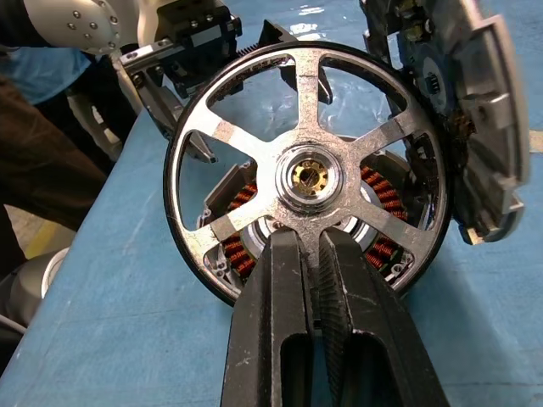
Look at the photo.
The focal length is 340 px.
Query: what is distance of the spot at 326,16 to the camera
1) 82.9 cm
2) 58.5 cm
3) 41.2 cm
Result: 3)
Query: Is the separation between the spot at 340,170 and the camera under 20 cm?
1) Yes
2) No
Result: 1)
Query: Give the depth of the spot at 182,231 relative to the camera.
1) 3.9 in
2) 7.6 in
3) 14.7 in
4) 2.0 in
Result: 1)
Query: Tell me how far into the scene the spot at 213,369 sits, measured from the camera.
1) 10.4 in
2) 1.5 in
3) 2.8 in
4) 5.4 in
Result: 4)
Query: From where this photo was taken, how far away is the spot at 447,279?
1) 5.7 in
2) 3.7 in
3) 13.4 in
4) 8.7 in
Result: 1)
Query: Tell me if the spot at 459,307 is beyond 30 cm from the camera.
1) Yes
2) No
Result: 2)
